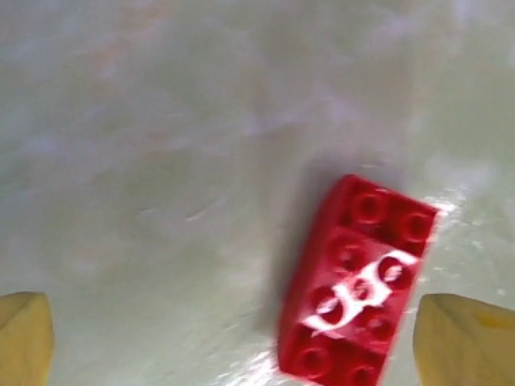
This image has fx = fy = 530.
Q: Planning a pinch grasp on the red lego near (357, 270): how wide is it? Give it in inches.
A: 1.4 inches
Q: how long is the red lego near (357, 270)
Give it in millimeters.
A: Best guess, 62 millimeters.
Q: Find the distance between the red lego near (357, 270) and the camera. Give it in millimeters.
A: That's 160 millimeters.
